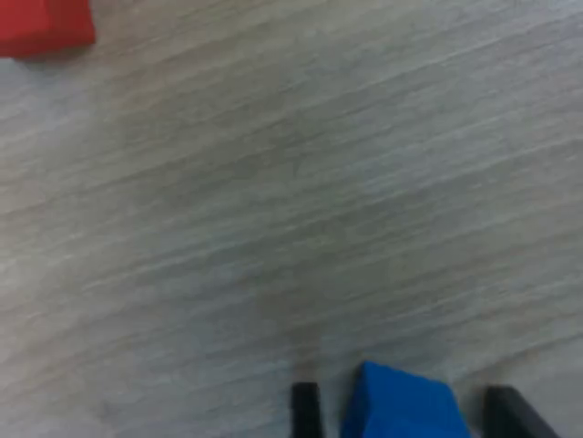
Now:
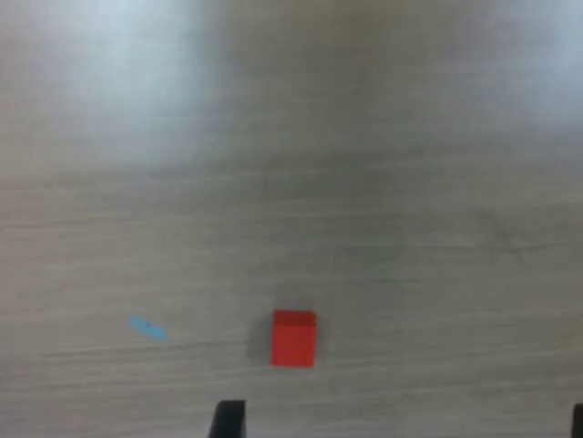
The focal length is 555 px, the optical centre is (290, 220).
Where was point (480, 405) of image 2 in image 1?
[537, 67]
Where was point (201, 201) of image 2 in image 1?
out of view
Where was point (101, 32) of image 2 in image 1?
out of view
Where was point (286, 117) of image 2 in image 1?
out of view
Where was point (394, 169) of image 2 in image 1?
out of view
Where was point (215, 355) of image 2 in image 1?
out of view
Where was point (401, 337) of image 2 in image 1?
out of view
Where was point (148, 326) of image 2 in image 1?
out of view
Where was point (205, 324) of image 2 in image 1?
out of view
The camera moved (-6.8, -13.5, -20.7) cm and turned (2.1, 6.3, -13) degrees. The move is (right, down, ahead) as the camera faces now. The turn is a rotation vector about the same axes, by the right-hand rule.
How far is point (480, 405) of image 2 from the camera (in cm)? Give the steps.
In image 1: (537, 67)
Lens distortion: small
Corrected for the turn = (537, 67) rotated by (-2.1, -6.3, 13) degrees = (490, 144)
Disparity in y = 144 − 405 = -261 px
Pixels from centre = 144 − 220 = -76 px
Depth = (focal length × move down − pixels from centre × move ahead) ÷ disparity = (555 × (-13.5) − (-76) × (-20.7)) ÷ (-261) = (-7492.5 − 1573.2) ÷ (-261) = -9065.7 ÷ (-261) = 34.7 cm
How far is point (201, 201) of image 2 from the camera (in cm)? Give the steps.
In image 1: out of view, so can't triangulate
Depth ≈ 33.2 cm
